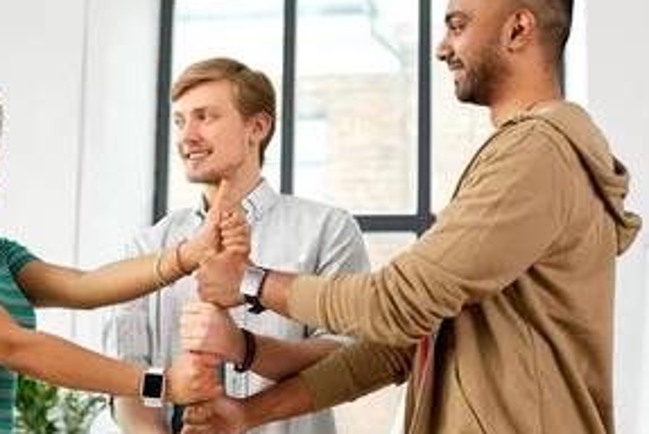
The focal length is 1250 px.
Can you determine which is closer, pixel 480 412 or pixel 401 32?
pixel 480 412

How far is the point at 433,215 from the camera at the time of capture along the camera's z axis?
649 centimetres

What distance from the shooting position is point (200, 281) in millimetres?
2120

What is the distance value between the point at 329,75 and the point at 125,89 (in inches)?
43.8

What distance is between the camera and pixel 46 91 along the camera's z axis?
6.24m

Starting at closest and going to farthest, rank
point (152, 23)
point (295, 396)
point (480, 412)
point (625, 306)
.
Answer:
1. point (480, 412)
2. point (295, 396)
3. point (625, 306)
4. point (152, 23)

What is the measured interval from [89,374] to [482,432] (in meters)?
0.62

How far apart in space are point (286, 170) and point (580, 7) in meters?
1.71

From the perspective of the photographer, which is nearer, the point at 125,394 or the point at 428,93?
the point at 125,394

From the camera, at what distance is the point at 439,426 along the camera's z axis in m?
1.82

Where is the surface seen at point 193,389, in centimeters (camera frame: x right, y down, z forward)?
(-21, 28, 201)

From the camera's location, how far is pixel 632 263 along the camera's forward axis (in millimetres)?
5752

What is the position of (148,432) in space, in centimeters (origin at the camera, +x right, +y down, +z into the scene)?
(-31, 38, 216)

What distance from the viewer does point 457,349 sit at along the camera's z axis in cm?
183

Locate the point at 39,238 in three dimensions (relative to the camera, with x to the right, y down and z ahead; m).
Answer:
(-1.40, 0.10, 6.10)

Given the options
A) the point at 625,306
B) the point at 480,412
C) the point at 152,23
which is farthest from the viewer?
the point at 152,23

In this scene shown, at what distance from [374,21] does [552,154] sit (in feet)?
16.9

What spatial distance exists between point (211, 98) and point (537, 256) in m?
0.76

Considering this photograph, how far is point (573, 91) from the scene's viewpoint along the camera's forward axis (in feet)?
20.6

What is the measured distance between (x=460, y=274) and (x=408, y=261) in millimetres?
85

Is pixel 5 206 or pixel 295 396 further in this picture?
pixel 5 206

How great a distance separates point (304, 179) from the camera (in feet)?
22.0

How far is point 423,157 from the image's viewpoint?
659 centimetres
